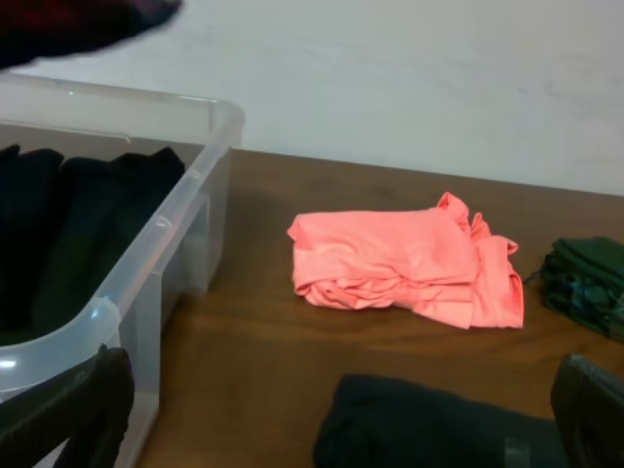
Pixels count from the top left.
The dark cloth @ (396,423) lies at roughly 24.6 centimetres from the camera.
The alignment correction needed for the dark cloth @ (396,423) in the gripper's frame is 3.1 centimetres right and 13.4 centimetres down.
